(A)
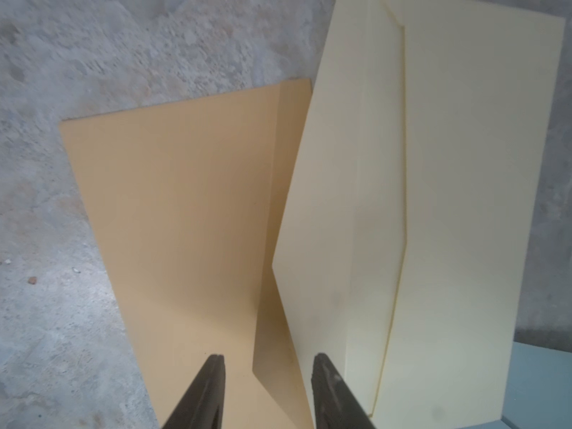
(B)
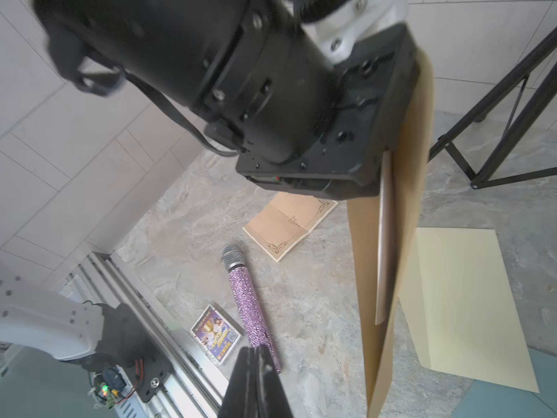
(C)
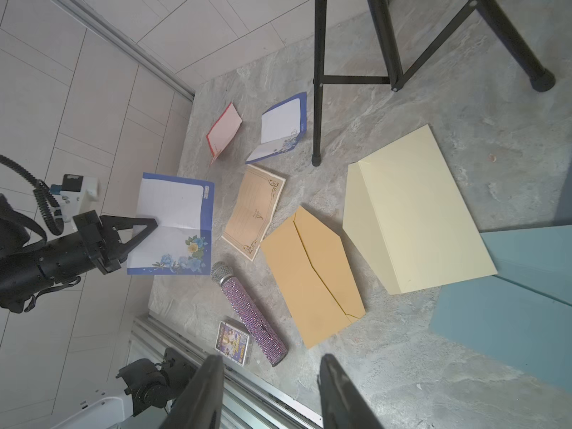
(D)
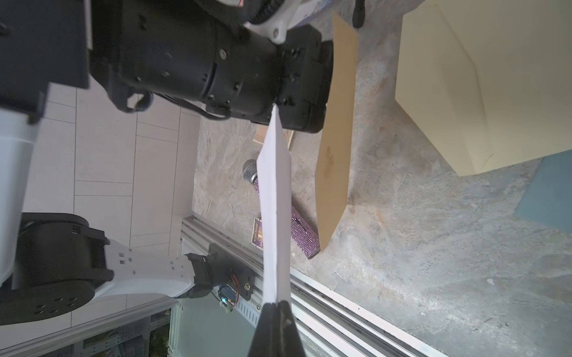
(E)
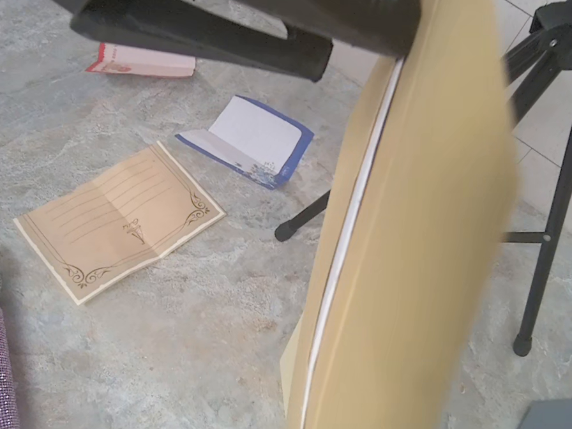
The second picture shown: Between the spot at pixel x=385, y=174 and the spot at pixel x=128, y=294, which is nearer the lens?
the spot at pixel x=385, y=174
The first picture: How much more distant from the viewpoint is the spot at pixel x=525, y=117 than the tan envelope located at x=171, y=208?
roughly 3.6 cm
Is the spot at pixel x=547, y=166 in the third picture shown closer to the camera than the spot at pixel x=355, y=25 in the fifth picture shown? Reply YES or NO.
NO
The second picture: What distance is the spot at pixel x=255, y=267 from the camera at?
roughly 49.0 cm
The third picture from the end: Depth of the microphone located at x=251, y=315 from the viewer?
roughly 46.3 cm
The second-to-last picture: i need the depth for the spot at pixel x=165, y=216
roughly 70.5 cm
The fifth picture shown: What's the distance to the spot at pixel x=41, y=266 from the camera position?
roughly 44.5 cm
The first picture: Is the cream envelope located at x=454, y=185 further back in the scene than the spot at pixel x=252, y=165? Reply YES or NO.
YES
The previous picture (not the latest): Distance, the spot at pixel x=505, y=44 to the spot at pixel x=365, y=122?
roughly 15.6 cm
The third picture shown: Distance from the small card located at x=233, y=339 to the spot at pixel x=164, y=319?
roughly 29.6 cm
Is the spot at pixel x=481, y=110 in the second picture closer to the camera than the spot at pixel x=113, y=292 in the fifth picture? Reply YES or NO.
YES
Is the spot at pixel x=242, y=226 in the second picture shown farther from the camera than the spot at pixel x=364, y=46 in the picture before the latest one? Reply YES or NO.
YES
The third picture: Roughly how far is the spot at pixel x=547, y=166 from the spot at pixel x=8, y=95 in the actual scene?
roughly 98.1 cm
